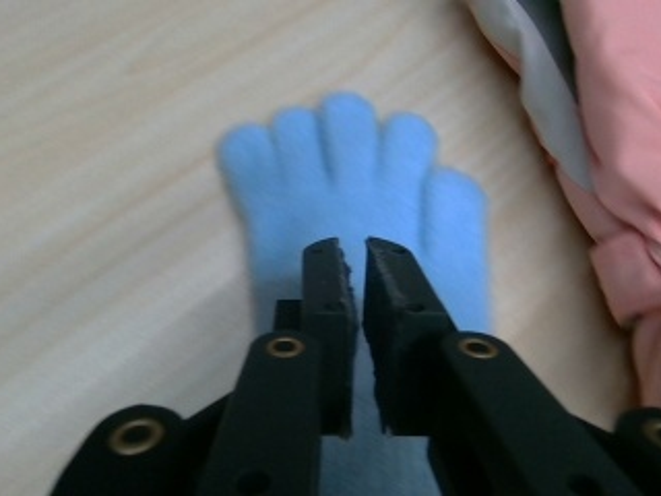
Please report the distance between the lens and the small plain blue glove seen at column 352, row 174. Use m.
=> 0.155 m
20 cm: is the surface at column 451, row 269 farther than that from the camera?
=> no
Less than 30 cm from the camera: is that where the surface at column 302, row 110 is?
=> yes
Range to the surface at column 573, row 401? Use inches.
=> 5.2 in
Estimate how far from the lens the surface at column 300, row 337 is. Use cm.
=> 7.4 cm
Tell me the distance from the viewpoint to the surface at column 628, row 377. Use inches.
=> 5.4 in
